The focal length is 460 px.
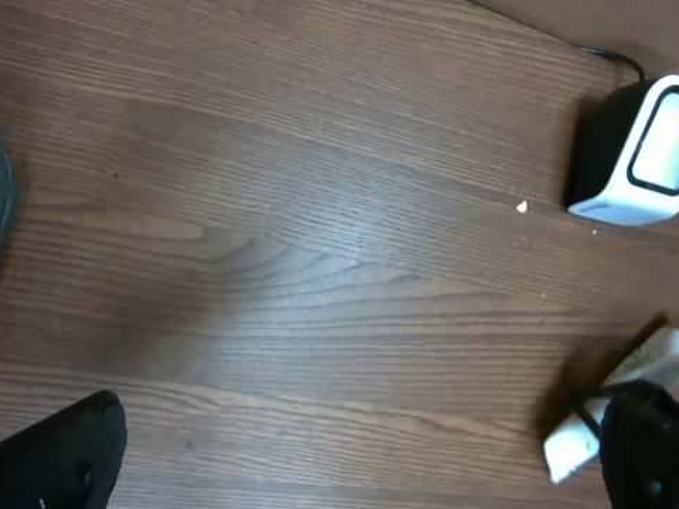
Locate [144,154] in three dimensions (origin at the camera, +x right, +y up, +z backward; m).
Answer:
(-0.146, 0.075, -0.351)

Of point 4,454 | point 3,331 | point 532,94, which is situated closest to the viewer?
point 4,454

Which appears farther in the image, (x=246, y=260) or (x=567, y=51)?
(x=567, y=51)

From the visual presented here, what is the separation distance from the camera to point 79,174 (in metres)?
0.34

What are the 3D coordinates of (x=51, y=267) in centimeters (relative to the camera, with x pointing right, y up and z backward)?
(-20.7, -1.0, -33.7)

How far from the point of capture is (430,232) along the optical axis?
41.0cm

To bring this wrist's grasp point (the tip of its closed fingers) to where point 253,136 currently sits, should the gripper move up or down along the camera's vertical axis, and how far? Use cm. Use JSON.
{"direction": "up", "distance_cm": 12.9}

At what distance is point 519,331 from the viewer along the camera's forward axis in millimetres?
434

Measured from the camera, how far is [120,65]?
34.7 cm

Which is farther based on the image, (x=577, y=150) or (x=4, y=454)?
(x=577, y=150)

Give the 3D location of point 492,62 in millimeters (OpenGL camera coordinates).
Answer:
(143, 179, -421)

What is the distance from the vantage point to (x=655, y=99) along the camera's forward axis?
363mm

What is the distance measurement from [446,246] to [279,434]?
0.22m

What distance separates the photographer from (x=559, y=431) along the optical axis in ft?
1.40

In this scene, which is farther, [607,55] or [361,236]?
[607,55]

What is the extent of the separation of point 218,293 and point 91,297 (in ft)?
0.30

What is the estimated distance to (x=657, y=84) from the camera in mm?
361

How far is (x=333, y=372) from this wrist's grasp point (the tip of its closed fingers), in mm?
303

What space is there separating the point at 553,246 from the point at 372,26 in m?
0.27

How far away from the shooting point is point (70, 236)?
0.34 meters

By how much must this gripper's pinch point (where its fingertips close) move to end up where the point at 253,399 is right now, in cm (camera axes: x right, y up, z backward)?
(-7.2, -8.3, -27.9)

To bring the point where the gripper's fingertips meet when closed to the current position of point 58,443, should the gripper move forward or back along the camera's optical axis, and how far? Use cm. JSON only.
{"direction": "back", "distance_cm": 2.1}

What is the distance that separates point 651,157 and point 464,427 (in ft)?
0.95

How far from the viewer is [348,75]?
0.39m

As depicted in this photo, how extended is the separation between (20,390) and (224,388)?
14.1cm

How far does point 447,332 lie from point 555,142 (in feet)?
0.70

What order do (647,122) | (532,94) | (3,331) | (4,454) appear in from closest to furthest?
(4,454)
(3,331)
(647,122)
(532,94)
